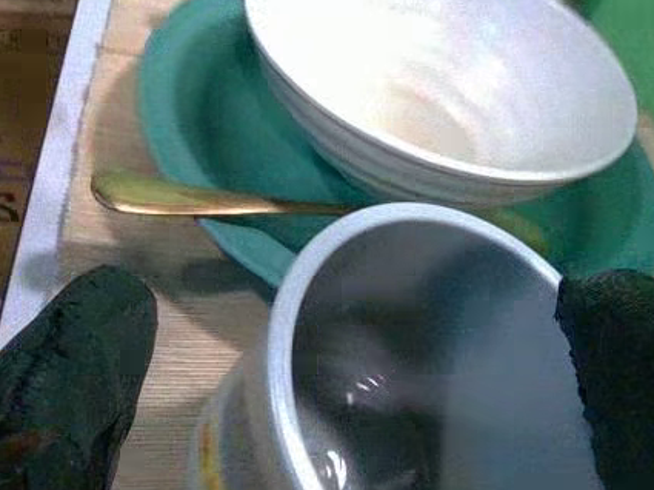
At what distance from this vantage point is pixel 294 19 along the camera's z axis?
241 millimetres

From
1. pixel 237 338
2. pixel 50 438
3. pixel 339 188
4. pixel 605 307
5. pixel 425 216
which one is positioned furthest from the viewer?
pixel 339 188

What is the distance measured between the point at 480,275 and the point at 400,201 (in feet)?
0.310

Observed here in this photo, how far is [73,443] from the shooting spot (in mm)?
67

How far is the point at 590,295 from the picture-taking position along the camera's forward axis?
0.094 meters

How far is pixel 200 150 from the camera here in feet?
0.750

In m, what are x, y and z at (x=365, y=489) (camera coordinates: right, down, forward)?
(0.010, 0.067, 0.171)

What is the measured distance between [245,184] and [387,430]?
0.106 metres

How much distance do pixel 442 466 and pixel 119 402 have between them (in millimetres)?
102

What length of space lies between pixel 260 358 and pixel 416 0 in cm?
20.8

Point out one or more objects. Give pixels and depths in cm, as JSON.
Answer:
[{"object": "gold spoon", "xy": [186, 202], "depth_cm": 19.4}]

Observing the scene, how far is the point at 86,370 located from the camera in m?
0.074

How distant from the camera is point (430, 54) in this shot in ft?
0.882

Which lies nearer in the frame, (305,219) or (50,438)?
(50,438)

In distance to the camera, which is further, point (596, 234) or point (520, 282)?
point (596, 234)

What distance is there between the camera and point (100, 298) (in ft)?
0.280

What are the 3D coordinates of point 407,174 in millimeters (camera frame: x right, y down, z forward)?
(26, -23, 202)

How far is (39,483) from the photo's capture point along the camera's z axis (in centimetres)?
6.2
